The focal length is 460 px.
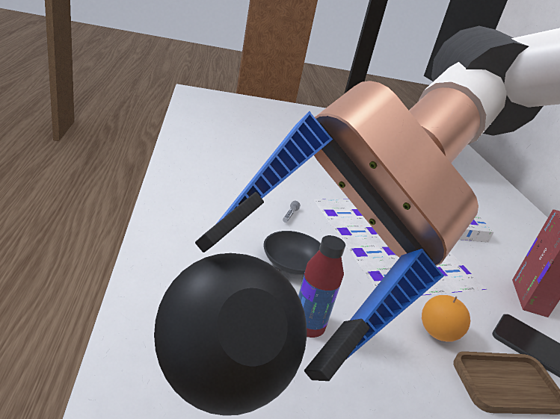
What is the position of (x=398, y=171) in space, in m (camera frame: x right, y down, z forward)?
(0.075, -0.024, 0.289)

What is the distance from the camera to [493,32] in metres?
0.388

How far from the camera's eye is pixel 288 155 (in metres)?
0.276

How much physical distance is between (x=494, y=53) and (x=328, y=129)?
0.522 feet

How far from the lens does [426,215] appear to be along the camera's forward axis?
0.945ft

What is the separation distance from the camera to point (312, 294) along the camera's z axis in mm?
574

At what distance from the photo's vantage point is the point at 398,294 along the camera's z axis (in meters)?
0.285

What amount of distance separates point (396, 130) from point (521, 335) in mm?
535

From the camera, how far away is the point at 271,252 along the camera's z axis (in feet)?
2.421

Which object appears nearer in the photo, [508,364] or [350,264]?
[508,364]

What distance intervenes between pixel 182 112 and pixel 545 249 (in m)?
0.892

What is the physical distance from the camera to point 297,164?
0.276 metres

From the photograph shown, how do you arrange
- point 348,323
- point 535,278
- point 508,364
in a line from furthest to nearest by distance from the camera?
point 535,278 → point 508,364 → point 348,323

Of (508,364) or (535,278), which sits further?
(535,278)

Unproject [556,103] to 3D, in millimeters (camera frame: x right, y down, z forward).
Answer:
(214, -82, 352)

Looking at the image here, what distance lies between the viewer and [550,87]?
34.0cm

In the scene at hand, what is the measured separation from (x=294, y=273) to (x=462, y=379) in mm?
267

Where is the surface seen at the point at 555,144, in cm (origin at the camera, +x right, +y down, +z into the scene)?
(67.6, -15.9, 111.7)

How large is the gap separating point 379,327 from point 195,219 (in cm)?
56.5

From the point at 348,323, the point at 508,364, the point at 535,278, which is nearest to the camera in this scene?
the point at 348,323

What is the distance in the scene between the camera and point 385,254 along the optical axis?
815 mm

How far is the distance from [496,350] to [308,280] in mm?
309
